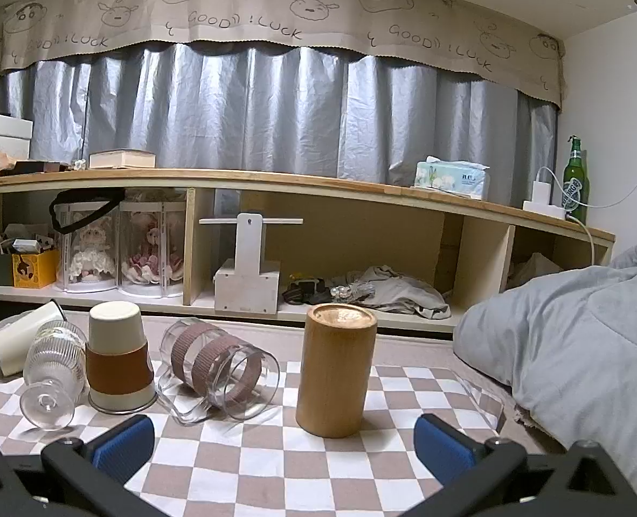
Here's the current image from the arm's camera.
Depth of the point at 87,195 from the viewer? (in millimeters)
824 millimeters.

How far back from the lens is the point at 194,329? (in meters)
0.419 meters.

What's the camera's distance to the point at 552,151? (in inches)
44.5 inches.

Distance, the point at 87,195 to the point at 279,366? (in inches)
25.8 inches.

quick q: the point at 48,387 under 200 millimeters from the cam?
No.

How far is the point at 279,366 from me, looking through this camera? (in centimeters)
50.8 centimeters.

